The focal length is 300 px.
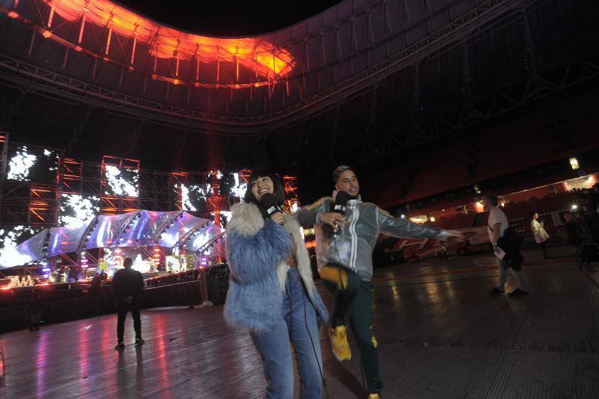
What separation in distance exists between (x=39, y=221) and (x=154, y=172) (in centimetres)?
780

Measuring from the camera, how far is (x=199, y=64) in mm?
25375

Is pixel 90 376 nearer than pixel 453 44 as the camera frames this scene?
Yes

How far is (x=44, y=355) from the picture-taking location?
218 inches

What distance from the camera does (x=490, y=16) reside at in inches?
649

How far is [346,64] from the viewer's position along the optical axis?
2459cm

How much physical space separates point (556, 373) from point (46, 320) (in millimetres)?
17176

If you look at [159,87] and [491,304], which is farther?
[159,87]

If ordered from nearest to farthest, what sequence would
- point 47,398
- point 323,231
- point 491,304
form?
point 323,231 < point 47,398 < point 491,304

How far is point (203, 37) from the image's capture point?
2392 centimetres

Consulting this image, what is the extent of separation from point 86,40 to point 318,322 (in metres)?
27.6

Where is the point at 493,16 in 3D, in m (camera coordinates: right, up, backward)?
(10.55, 9.98, -16.44)

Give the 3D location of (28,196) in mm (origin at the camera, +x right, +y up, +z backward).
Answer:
(-16848, 163, -18766)

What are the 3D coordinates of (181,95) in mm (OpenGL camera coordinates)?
(-10121, 8900, -25875)

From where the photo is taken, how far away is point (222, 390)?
2.69 metres

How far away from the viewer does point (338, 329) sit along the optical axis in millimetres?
2236

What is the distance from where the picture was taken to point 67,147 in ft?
68.8

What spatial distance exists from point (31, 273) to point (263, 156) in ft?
56.3

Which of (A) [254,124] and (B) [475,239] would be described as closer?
(B) [475,239]

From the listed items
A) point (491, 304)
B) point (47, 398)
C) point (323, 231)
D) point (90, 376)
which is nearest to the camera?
point (323, 231)

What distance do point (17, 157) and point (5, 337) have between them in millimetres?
13891

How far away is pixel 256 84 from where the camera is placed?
25.7m

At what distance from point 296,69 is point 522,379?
26.9 meters
